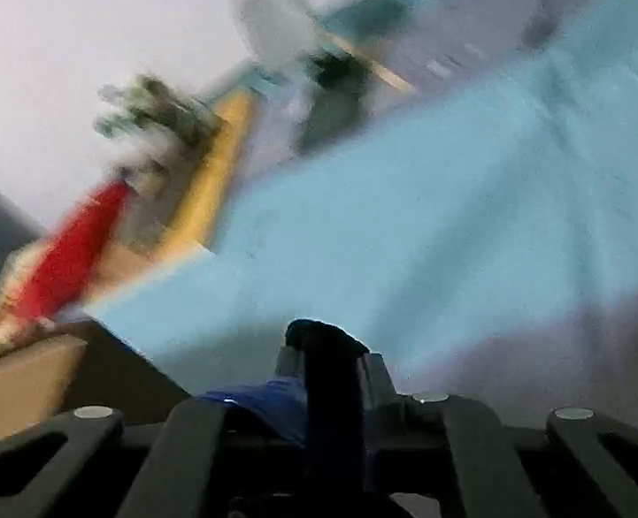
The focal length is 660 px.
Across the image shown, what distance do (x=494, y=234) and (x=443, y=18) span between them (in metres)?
0.284

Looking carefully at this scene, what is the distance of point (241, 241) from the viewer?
505mm

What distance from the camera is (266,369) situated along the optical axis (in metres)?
0.384

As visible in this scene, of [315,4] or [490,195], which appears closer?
[490,195]

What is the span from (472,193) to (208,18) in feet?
1.339

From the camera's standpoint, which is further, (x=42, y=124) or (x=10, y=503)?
(x=42, y=124)

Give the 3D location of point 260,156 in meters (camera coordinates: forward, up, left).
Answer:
(0.589, 0.093, 0.053)

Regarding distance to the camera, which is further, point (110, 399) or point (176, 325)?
point (176, 325)

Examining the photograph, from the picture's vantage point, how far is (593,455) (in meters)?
0.082

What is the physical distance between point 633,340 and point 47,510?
9.07 inches

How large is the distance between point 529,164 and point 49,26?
1.889ft

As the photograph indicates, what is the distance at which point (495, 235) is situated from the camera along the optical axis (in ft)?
1.066

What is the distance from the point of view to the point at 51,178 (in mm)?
842

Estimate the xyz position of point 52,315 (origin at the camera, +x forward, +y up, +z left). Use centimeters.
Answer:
(69.0, -6.6, 29.6)

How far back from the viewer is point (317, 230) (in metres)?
0.447

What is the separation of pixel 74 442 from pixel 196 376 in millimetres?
347

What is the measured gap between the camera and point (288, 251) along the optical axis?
452 millimetres

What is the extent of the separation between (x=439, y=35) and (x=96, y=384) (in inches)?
15.28

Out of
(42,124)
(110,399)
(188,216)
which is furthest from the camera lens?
(42,124)

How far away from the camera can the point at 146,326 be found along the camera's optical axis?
520mm

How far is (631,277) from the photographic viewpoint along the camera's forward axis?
257mm

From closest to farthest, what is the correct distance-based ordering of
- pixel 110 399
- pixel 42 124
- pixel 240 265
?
pixel 110 399, pixel 240 265, pixel 42 124

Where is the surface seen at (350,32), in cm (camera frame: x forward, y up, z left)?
(60.8, 21.8, -3.0)
